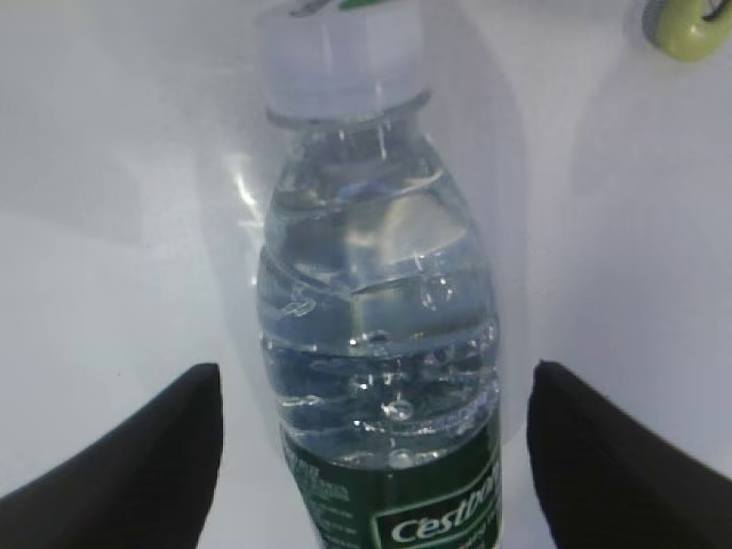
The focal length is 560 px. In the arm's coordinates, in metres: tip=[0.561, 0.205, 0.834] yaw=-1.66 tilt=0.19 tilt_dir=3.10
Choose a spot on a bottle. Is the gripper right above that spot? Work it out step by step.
Bottle: at (380, 320)
Going straight down, the gripper lands at: (378, 402)
Offset right in the image ≈ 0.001 m
Offset up in the image ≈ 0.015 m
Image right, in the arm's axes = (cos(yaw), sin(yaw)) = (cos(-1.66), sin(-1.66)) = (-0.089, -0.996)
Image up, in the arm's axes = (-sin(yaw), cos(yaw)) = (0.996, -0.089)
Move = offset right × image right + offset up × image up = 0.001 × (-0.089, -0.996) + 0.015 × (0.996, -0.089) = (0.015, -0.002) m
Goal = tip + move = (0.561, 0.205) + (0.015, -0.002) = (0.576, 0.203) m
Length of the move = √(0.015² + (-0.002)²) = 0.015 m
Lined up (within 0.02 m)? 0.015 < 0.02, so yes
